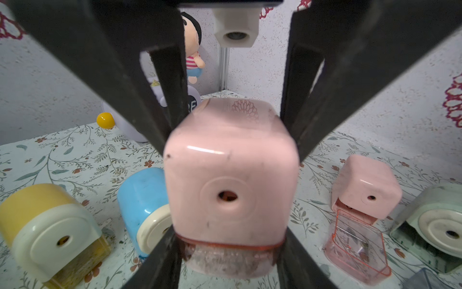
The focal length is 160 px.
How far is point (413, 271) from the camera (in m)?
0.20
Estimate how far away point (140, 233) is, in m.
0.14
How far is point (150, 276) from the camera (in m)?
0.06
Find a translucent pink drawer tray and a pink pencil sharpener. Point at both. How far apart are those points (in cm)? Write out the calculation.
Translucent pink drawer tray: pixel (355, 248), depth ≈ 21.6 cm
Pink pencil sharpener: pixel (231, 154), depth ≈ 5.7 cm
Gap across the image ≈ 21.2 cm
Depth gap = 21.6 - 5.7 = 15.9 cm
Straight-line distance = sqrt(gap across the image^2 + depth gap^2) = sqrt(21.2^2 + 15.9^2) = 26.5 cm
